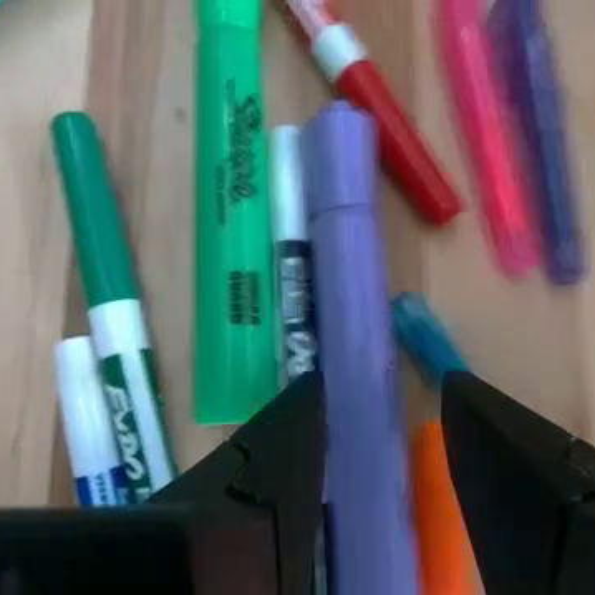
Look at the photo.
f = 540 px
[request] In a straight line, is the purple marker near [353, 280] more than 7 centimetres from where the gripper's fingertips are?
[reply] No
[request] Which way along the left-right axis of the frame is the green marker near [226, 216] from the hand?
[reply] Left
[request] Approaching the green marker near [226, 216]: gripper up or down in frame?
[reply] Up
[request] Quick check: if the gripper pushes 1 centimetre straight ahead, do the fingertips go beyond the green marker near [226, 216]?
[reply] No
